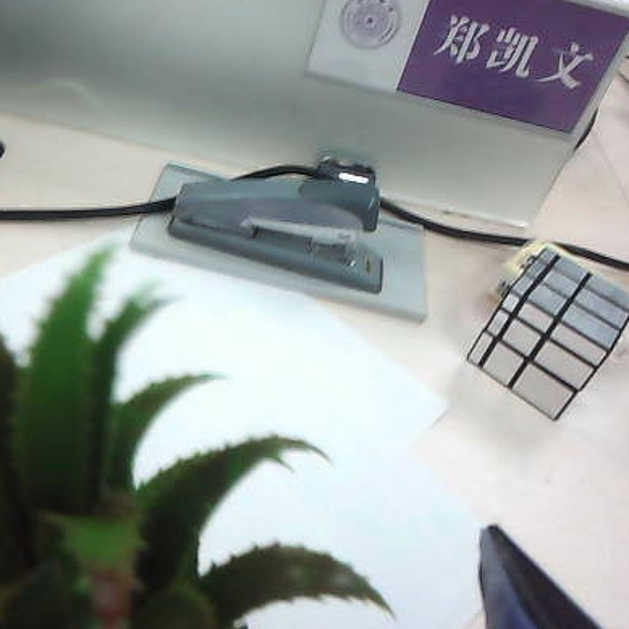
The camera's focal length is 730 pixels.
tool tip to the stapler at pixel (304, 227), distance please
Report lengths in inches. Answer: Close to 13.5 inches.
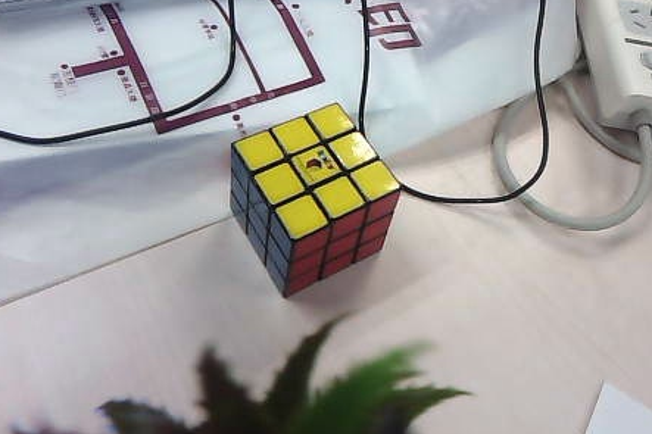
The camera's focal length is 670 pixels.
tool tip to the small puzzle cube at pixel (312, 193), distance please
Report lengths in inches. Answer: Close to 7.6 inches.
